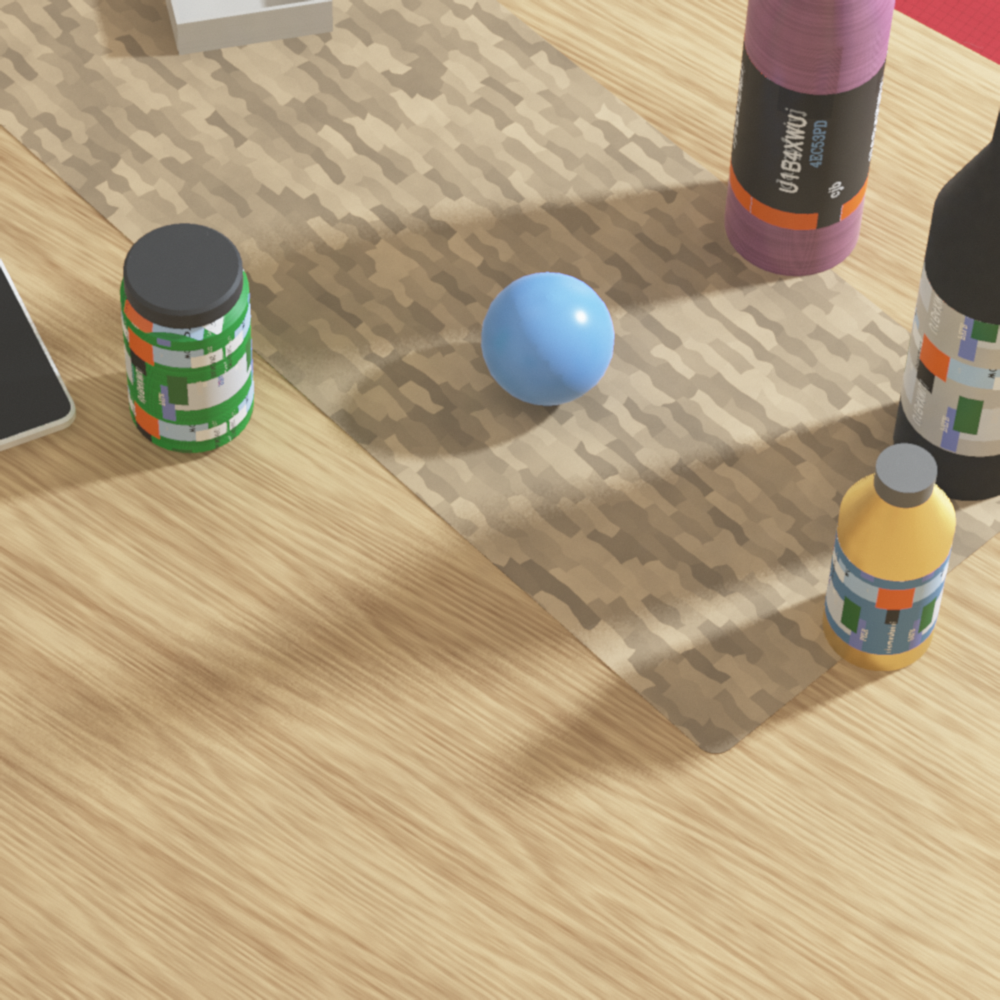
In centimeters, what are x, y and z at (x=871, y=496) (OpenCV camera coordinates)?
(18.3, -0.2, 192.4)

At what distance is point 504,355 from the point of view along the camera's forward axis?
2056 mm

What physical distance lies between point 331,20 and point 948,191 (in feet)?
1.53

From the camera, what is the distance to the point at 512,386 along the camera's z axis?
6.778 feet

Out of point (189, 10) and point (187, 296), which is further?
point (189, 10)

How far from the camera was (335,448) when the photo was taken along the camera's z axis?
2.08m

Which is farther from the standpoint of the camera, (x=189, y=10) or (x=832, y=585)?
(x=189, y=10)

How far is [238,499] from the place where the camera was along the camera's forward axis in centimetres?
206.0

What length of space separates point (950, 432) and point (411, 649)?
11.88 inches

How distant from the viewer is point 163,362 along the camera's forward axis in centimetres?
200.8

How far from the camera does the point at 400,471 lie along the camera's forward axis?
2.07 m

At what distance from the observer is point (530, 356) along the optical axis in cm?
204.9

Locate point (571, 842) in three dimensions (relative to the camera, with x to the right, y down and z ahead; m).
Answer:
(0.036, 0.170, 1.941)

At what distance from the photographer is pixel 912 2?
3.44m

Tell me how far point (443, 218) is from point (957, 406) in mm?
334

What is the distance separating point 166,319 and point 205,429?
0.09 m

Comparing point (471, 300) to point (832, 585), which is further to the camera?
point (471, 300)
